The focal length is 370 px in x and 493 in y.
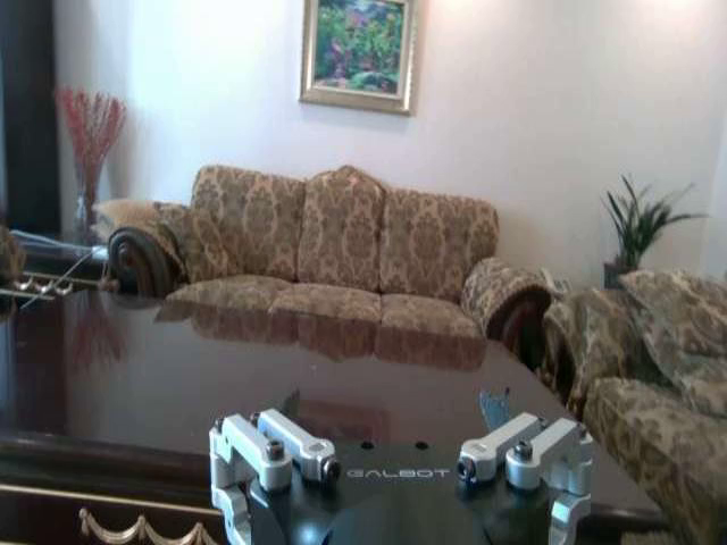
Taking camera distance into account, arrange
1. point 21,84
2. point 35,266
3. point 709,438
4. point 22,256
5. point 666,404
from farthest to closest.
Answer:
point 21,84 → point 35,266 → point 22,256 → point 666,404 → point 709,438

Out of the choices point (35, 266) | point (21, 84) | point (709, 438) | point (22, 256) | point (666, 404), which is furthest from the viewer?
point (21, 84)

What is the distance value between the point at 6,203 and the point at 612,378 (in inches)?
138.95

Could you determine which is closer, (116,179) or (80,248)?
(80,248)

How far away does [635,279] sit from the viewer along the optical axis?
1525mm

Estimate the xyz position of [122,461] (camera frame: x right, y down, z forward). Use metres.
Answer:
(-0.453, 0.255, 0.678)

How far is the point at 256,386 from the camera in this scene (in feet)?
3.02

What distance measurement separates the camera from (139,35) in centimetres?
268.6

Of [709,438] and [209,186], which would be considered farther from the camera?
[209,186]

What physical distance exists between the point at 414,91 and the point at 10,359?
2.44m

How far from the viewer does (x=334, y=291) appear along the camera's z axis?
215.5 centimetres

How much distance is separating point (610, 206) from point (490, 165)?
914 mm

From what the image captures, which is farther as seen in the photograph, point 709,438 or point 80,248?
point 80,248

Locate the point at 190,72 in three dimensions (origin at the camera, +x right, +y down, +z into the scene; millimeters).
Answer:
(-1298, -1140, 2702)

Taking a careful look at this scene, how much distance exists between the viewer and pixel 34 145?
257.5 centimetres

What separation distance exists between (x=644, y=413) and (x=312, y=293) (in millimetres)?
1509

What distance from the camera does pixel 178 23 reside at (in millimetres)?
2670

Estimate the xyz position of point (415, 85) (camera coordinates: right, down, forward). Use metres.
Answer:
(0.350, -1.044, 2.658)

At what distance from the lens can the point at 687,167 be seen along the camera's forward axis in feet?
8.65

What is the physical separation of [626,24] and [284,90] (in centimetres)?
243.8

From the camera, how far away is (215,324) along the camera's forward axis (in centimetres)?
130.6

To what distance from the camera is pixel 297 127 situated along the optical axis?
8.913 ft

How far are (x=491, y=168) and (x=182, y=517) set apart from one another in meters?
2.53
